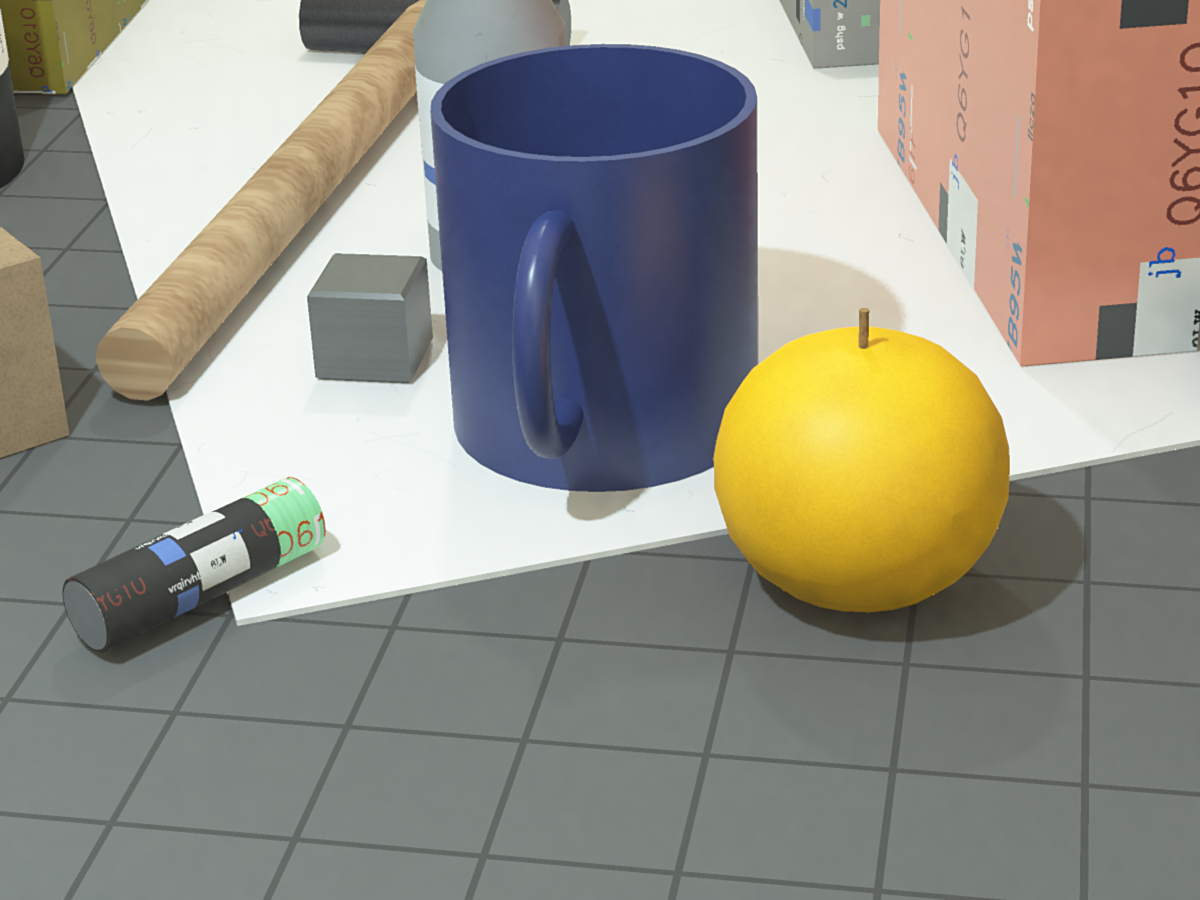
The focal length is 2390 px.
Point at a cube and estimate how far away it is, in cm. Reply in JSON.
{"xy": [370, 318], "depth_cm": 72.6}
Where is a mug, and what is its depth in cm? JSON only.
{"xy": [601, 257], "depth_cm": 63.9}
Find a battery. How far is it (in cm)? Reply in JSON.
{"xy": [193, 564], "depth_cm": 61.6}
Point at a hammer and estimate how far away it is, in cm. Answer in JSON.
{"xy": [273, 194], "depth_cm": 81.0}
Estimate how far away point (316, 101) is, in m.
0.954
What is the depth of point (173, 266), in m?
0.759
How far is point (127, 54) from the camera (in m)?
1.011
